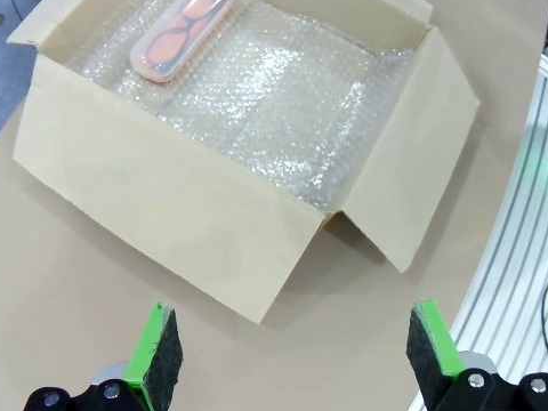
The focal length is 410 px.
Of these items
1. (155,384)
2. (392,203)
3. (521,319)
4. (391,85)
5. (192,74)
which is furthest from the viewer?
(521,319)

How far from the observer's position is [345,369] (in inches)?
16.09

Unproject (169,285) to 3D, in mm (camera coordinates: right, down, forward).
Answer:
(-109, 84, 417)

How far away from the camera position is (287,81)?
478 mm

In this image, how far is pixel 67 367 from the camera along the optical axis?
0.386 meters

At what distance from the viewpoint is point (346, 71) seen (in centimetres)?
48.6

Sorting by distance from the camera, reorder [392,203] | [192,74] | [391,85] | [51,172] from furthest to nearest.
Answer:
[192,74]
[391,85]
[51,172]
[392,203]

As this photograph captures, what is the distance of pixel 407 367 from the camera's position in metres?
0.413

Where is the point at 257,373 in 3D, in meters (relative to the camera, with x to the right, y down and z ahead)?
(-0.017, 0.173, 0.402)

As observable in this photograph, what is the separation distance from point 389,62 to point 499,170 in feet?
0.651

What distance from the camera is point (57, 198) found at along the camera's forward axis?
43.0 cm

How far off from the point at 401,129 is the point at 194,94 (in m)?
0.238

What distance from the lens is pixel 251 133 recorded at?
0.457 meters

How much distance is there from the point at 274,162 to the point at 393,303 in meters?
0.201

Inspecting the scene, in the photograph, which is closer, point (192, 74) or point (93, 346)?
point (93, 346)

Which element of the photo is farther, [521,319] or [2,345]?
[521,319]

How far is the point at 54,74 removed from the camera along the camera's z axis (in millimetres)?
368

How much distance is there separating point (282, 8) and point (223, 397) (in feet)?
1.552

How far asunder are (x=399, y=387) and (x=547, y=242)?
1.409 feet

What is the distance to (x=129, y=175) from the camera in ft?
1.238

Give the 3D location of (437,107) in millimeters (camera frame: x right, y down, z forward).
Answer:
(174, -103, 408)

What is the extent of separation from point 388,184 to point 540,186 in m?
0.472
